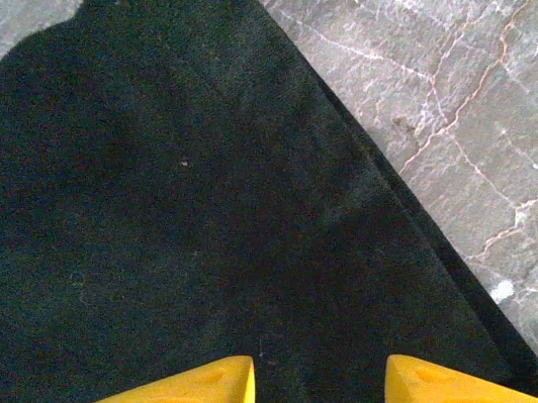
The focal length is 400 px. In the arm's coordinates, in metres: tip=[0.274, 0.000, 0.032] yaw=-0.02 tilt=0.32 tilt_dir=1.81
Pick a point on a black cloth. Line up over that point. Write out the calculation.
Black cloth: at (196, 210)
Spot straight below the gripper: (323, 354)
Error right in the image ≈ -0.033 m
Error up in the image ≈ 0.037 m
Image right, in the arm's axes = (cos(yaw), sin(yaw)) = (cos(-0.02), sin(-0.02)) = (1.000, -0.020)
Image up, in the arm's axes = (-sin(yaw), cos(yaw)) = (0.020, 1.000)
Move = error right · image right + error up · image up = -0.033 · (1.000, -0.020) + 0.037 · (0.020, 1.000) = (-0.032, 0.038) m
New position = tip + move = (0.274, 0.000) + (-0.032, 0.038) = (0.242, 0.038) m
Length of the move = √((-0.032)² + 0.038²) = 0.050 m
Lined up before the move (within 0.02 m)? 0.050 ≥ 0.02, so no
